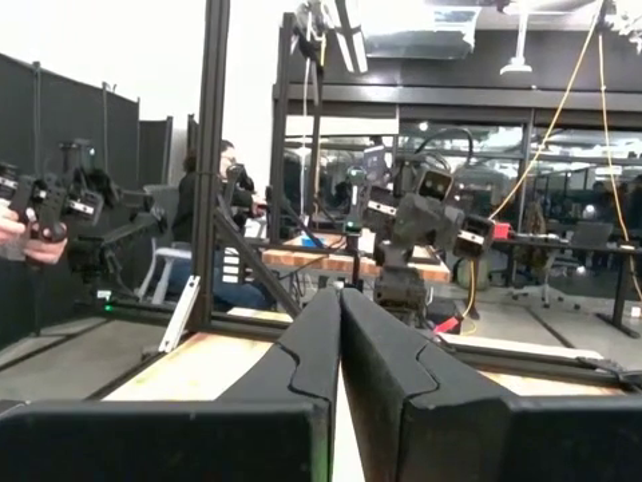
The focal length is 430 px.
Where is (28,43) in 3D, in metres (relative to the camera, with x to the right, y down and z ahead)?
(-1.792, -1.210, 2.565)

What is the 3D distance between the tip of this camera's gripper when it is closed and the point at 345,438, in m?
0.45

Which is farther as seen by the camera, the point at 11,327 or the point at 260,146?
the point at 260,146

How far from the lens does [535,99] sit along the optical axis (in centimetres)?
441.0

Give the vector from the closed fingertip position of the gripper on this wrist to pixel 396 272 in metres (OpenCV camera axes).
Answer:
(0.122, 0.036, 0.639)

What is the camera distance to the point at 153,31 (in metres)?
3.58

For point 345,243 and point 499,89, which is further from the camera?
point 499,89

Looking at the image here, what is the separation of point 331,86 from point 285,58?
2688 mm

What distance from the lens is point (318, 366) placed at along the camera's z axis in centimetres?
6.7

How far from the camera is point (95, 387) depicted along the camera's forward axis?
90.59 inches

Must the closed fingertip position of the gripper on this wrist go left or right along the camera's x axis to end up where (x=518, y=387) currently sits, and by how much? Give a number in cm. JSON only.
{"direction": "right", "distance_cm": 29.8}

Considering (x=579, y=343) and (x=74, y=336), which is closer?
(x=74, y=336)

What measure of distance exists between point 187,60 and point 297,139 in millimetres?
1269

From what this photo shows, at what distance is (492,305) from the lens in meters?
4.35

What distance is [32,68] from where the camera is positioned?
2.55m

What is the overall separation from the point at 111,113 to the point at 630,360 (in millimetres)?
4157

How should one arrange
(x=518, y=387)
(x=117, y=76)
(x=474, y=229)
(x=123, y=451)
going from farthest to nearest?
1. (x=117, y=76)
2. (x=518, y=387)
3. (x=474, y=229)
4. (x=123, y=451)

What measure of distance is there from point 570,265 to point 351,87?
2928 mm

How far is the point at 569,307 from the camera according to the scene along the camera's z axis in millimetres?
4380

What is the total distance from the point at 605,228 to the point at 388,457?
435.5cm

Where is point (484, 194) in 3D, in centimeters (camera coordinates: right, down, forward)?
(169.9, -48.1, 457.3)

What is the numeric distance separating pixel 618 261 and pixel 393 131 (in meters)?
2.52

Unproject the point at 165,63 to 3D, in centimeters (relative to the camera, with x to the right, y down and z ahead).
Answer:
(-136.5, -155.1, 372.9)

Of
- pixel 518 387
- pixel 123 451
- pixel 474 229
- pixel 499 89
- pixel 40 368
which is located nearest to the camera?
pixel 123 451

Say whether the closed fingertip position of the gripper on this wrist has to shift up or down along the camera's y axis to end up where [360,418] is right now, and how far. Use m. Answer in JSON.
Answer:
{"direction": "down", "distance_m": 0.017}

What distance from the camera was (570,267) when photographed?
439.0 cm

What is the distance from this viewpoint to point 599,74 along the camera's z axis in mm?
4287
